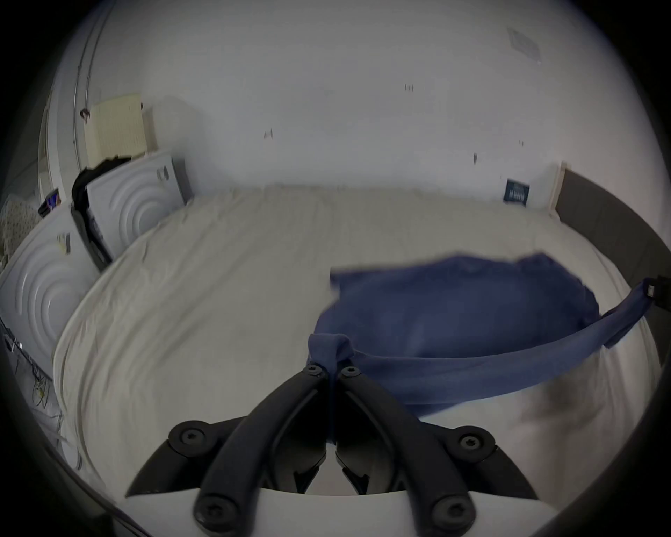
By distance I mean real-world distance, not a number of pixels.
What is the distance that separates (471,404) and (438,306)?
0.438 feet

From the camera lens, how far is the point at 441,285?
0.269m

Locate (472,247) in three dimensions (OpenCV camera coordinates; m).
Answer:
(0.308, -0.050, 0.379)

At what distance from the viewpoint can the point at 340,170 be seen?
2.775ft

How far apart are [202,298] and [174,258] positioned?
22.4 cm

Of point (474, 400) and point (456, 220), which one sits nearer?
point (474, 400)

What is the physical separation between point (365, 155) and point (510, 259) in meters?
0.708

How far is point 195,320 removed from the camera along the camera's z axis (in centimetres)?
25.2

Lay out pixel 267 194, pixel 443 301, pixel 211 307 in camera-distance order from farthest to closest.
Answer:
pixel 267 194, pixel 211 307, pixel 443 301

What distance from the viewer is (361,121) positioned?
69.2 cm

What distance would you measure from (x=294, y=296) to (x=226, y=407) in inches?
6.95

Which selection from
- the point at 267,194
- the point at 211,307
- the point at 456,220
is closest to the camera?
the point at 211,307

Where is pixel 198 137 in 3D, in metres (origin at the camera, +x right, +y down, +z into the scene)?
(-0.779, -0.748, 0.784)

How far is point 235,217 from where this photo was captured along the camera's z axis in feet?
1.822

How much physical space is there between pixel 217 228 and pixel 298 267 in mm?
339

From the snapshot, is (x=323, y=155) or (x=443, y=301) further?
(x=323, y=155)

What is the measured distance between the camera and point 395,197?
2.139 ft

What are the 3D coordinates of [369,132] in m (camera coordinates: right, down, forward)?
(0.145, -0.588, 0.718)

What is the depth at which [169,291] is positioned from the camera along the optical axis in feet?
0.987

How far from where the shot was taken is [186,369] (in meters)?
0.190

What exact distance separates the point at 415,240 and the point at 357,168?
22.97 inches

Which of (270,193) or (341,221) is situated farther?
(270,193)

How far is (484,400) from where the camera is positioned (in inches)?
5.89
